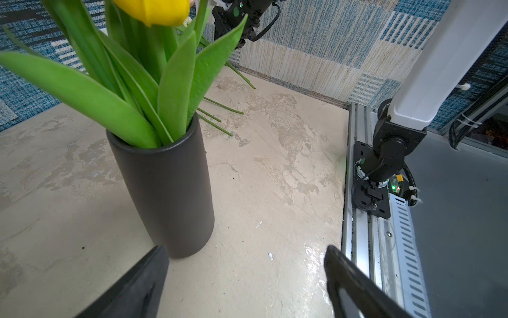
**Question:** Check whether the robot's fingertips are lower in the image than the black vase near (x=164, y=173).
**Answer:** yes

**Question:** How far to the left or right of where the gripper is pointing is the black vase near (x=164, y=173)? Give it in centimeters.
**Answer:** left by 6.1

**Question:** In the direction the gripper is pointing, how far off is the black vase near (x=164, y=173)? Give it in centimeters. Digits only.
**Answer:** 5.9

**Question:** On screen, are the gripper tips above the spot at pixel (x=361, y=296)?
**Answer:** yes

